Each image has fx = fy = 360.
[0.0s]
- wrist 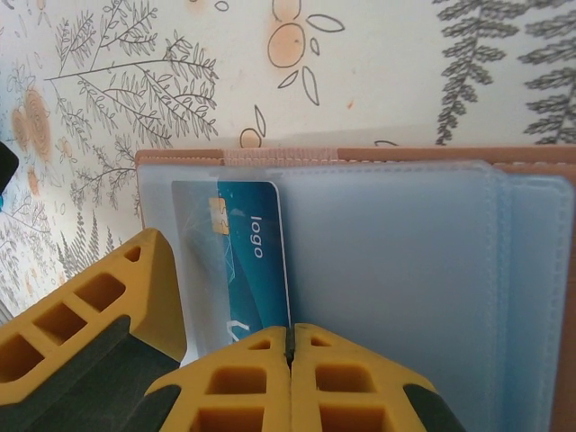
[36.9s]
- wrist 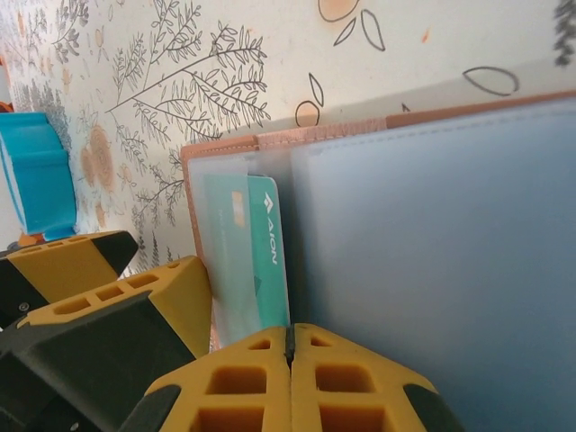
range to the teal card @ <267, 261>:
108 mm.
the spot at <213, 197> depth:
133 mm.
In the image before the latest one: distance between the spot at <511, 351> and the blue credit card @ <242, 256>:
70 mm.
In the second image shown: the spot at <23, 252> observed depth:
197 mm.
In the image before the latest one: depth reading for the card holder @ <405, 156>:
80 mm.
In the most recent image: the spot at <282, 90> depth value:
103 mm.
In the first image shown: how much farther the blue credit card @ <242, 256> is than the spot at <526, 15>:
45 mm.
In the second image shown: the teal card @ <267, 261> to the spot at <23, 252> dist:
168 mm.
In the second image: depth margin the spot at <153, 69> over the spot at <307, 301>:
50 mm.
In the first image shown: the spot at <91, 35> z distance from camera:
159 mm.
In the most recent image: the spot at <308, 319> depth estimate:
111 mm.
